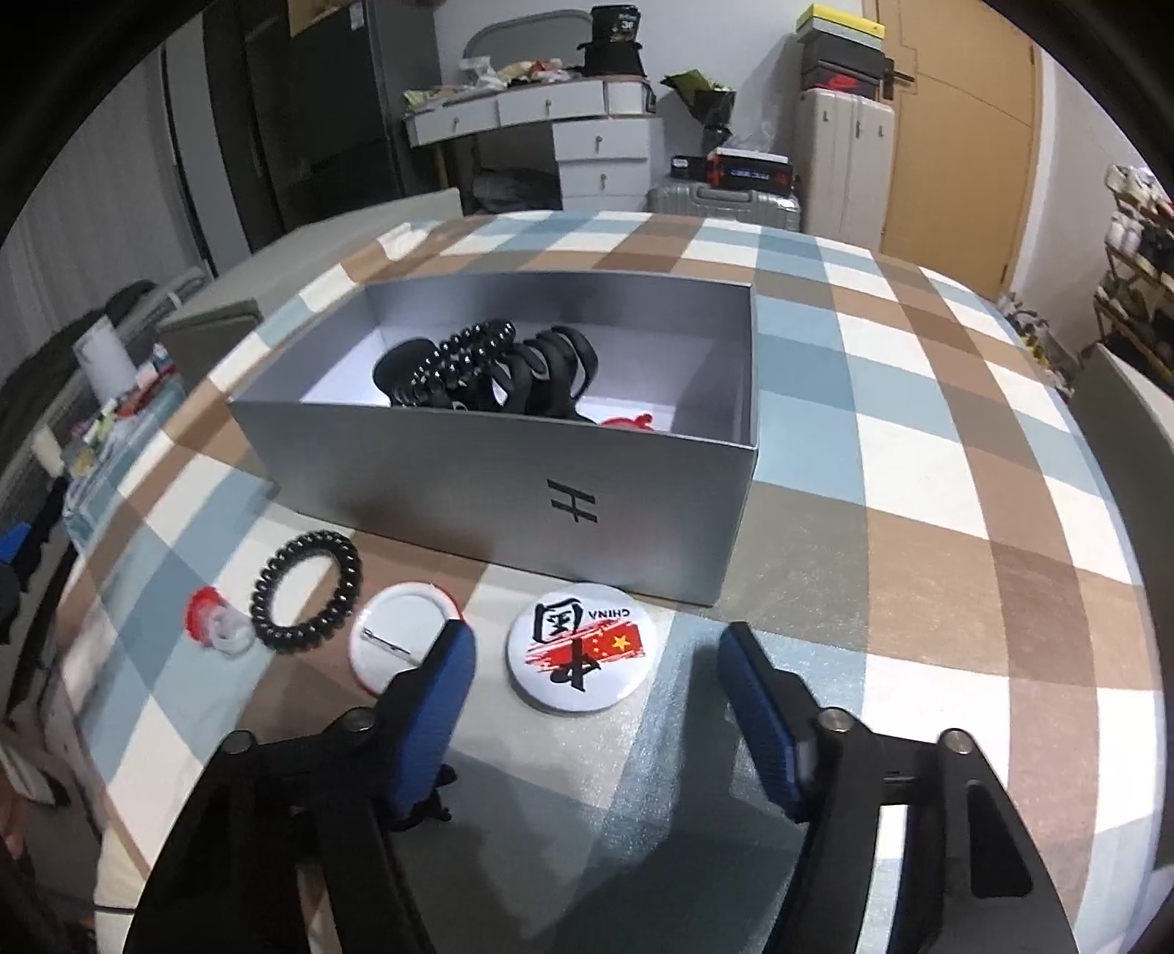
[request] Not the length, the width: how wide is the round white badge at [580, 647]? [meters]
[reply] Somewhere near 0.043 m.
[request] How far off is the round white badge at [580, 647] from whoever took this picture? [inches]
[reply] 4.8 in from the camera.
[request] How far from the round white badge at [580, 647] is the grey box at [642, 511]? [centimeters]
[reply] About 4.3 cm apart.
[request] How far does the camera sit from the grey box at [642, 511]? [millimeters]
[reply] I'd estimate 109 mm.
